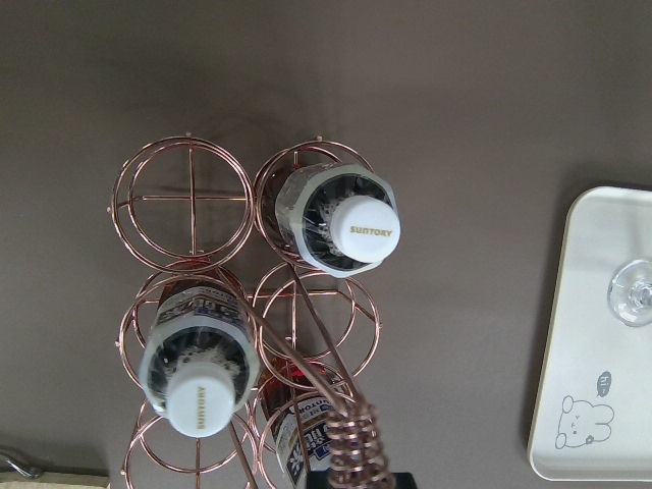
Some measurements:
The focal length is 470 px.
Query: What distance is point (246, 250) from the camera at?
A) 17 inches
B) 8 inches
Result: A
Query: From the viewpoint of this shot, is point (408, 345) under 40 inches away?
A) No
B) Yes
Result: B
Query: Measure point (246, 250) to point (431, 142), straight line.
A) 8 inches
B) 5 inches
Result: A
Query: How far away does point (538, 275) sit from the point where this was shot?
A) 9 inches
B) 19 inches
Result: B
Query: depth from camera for point (145, 406)
A) 17 inches
B) 8 inches
Result: A
